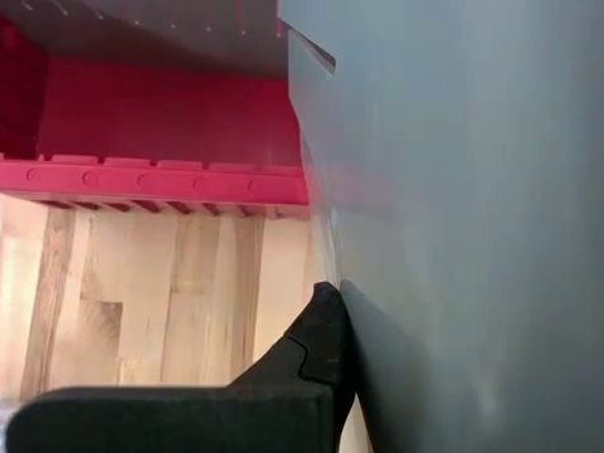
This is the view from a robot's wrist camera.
**Which of the spot at x=238, y=174 and the spot at x=400, y=408 is at the greater distance from the camera?
Options: the spot at x=400, y=408 | the spot at x=238, y=174**
the spot at x=238, y=174

**What's the range from the camera to the spot at x=297, y=330?
Options: 8 cm | 16 cm | 33 cm**
8 cm

**What's the z-distance of the spot at x=161, y=98 from the camera?
Options: 44 cm | 5 cm | 11 cm | 22 cm**
44 cm

**the camera and the spot at x=136, y=251 more than 20 cm apart?
Options: Yes | No**
Yes

**How far apart, point to point, are the spot at x=297, y=330 and the spot at x=238, y=174?
Options: 32 cm | 17 cm**
17 cm

**How far are the spot at x=45, y=288 and the spot at x=400, y=408 from each other?
Options: 25 cm | 47 cm | 13 cm**
47 cm

